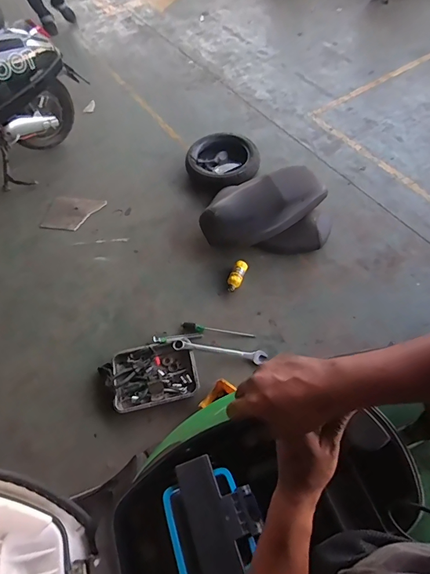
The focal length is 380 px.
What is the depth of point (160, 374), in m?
1.54
